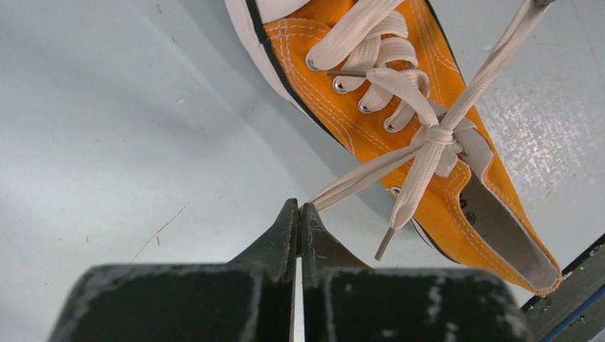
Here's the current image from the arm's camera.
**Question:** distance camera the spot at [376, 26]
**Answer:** 12.9 centimeters

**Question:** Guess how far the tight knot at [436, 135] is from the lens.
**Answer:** 13.8 centimeters

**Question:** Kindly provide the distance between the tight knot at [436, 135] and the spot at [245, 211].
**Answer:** 12.2 centimeters

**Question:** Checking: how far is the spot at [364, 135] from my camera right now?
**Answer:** 15.5 centimeters

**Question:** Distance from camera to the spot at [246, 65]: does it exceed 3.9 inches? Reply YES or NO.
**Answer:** YES

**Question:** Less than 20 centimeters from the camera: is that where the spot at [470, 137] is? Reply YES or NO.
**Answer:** YES

